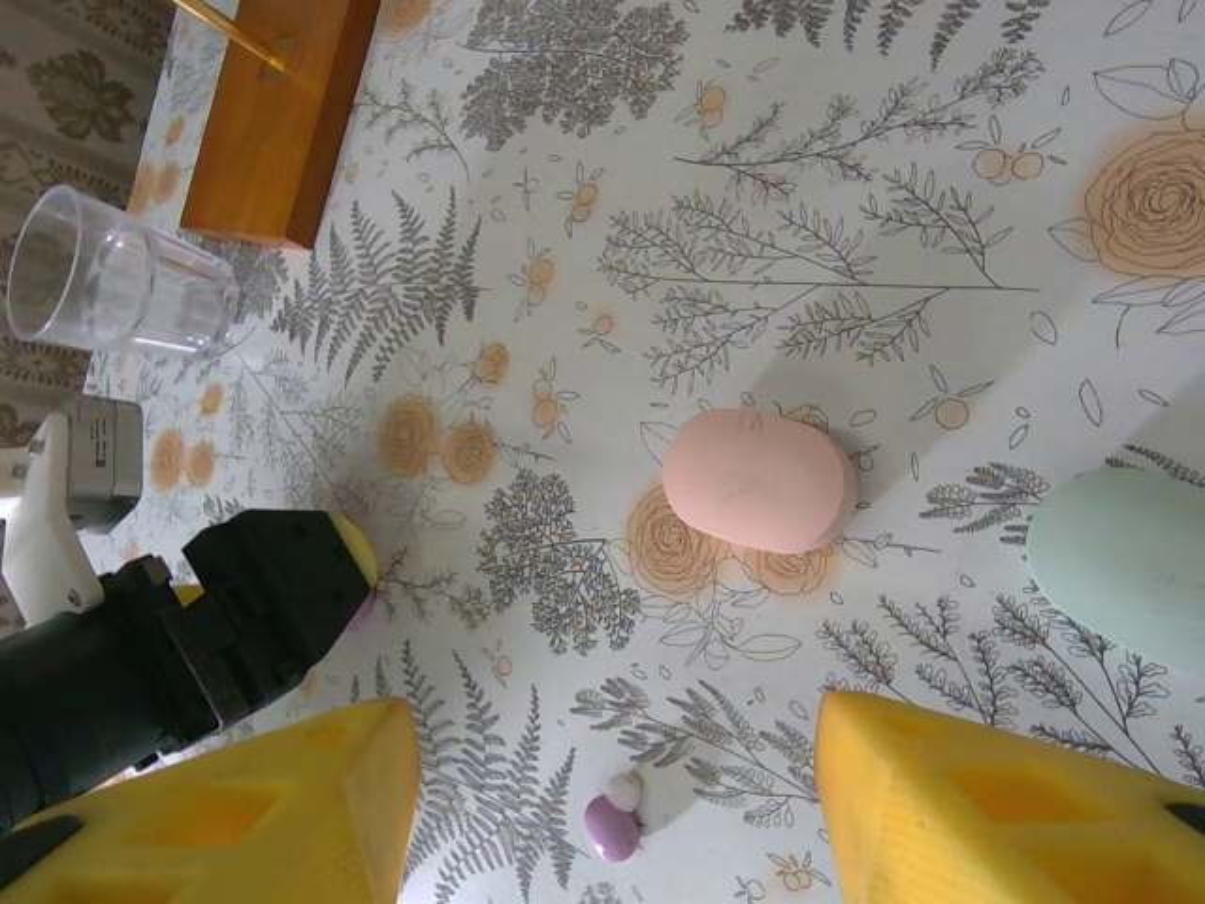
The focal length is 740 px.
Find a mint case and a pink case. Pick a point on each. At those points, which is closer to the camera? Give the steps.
Mint case: pixel (1130, 567), depth: about 16.8 cm
Pink case: pixel (754, 481), depth: about 22.0 cm
Comparison: 16.8 < 22.0
Closer: mint case
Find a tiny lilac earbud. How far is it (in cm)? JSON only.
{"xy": [612, 822], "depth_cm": 24.5}
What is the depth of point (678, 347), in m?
0.271
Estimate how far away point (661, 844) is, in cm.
24.7
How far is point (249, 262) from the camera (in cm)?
43.8
